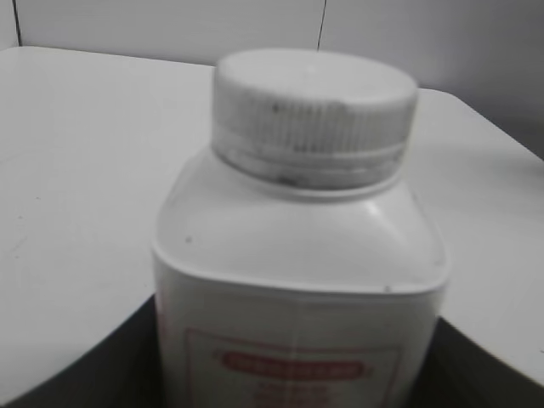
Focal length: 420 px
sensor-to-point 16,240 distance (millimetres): 216
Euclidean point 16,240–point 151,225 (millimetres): 67
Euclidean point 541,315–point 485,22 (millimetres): 471
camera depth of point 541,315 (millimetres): 209
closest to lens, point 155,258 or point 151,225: point 155,258
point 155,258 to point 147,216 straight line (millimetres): 48
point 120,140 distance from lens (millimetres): 336
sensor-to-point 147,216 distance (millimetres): 248
